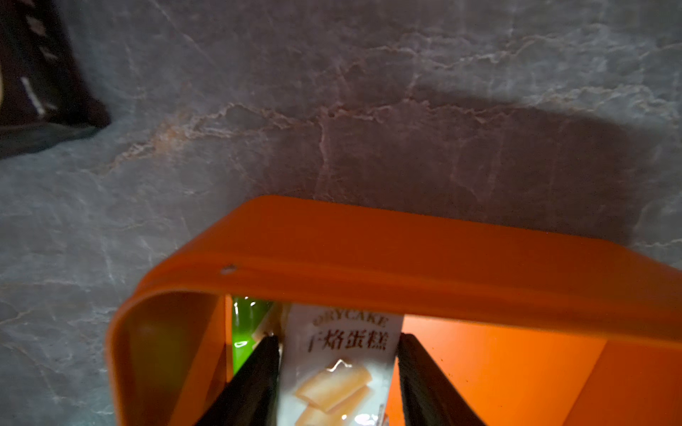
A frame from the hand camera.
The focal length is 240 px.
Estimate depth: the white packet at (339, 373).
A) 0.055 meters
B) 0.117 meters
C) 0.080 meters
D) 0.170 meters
C
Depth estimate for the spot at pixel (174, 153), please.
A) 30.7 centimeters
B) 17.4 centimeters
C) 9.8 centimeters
C
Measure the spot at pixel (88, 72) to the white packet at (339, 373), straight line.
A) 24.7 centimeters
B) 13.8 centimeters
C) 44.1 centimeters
B
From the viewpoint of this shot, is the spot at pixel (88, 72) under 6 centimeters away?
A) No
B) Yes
A
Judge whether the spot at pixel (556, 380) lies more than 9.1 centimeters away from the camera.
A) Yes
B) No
A
